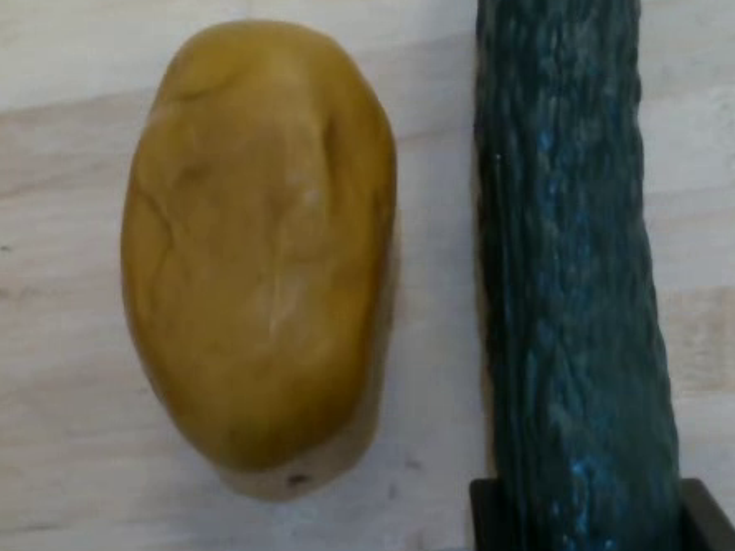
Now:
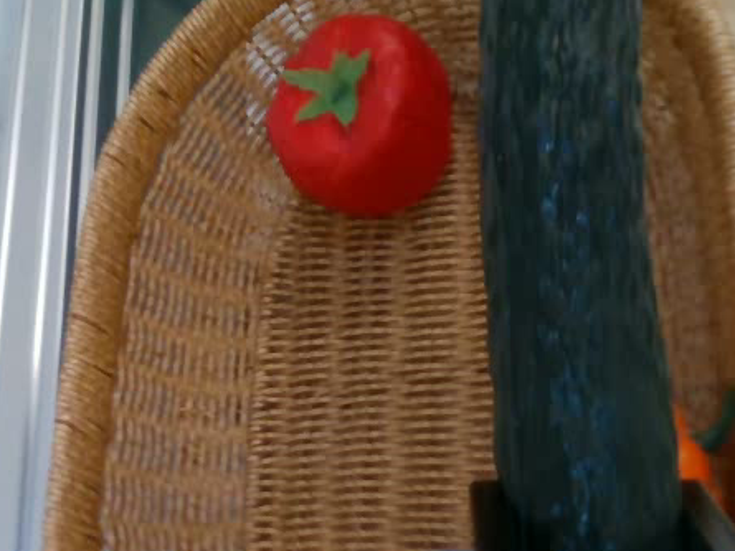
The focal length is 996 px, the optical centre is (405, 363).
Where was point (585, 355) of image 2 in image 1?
moved
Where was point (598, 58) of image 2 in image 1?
moved
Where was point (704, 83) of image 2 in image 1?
out of view
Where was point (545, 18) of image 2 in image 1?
moved
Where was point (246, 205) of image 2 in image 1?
out of view
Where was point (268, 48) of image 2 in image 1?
out of view
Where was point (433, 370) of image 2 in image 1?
out of view
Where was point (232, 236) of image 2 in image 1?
out of view
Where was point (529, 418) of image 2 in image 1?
moved
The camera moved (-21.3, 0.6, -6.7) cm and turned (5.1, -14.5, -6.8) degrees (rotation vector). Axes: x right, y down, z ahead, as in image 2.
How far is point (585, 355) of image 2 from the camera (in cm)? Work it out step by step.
Same point in image 1: it moved, so can't triangulate
Depth ≈ 15.3 cm
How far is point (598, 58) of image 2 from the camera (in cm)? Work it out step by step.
Same point in image 1: it moved, so can't triangulate
Depth ≈ 15.9 cm
